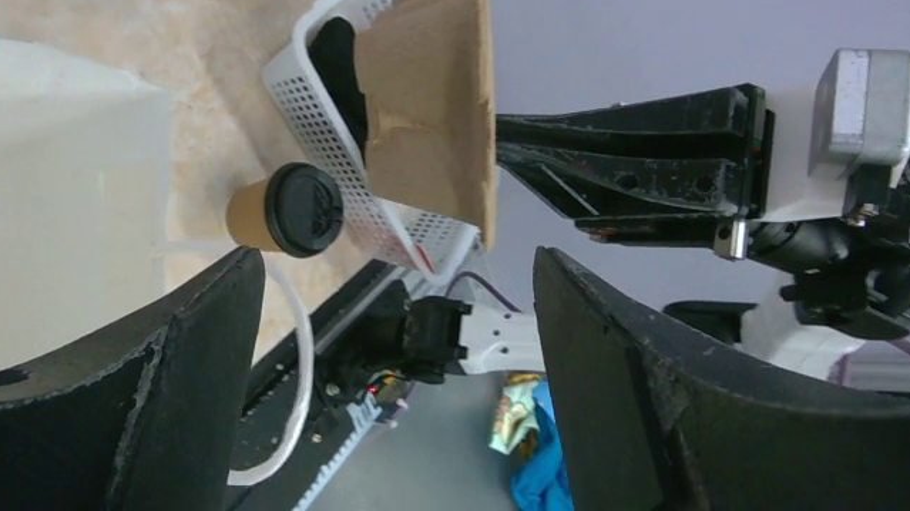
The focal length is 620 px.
<question>How should I move, left or right, to get my gripper in line with the cup seen at (x=281, y=211)?</question>
<answer>left</answer>
<question>how much to nudge the hand left or right for the white paper bag seen at (x=76, y=123)
(in centimeters)</question>
<answer>left 14.6 centimetres</answer>
<question>Teleop check — nudging the hand 60 centimetres forward, would it still be short of the cup seen at (x=281, y=211)? (Y/N)</question>
<answer>N</answer>
<question>What is the remaining forward travel for the fingers to reach the white paper bag seen at (x=76, y=123) in centimeters?</question>
<answer>around 11.6 centimetres</answer>
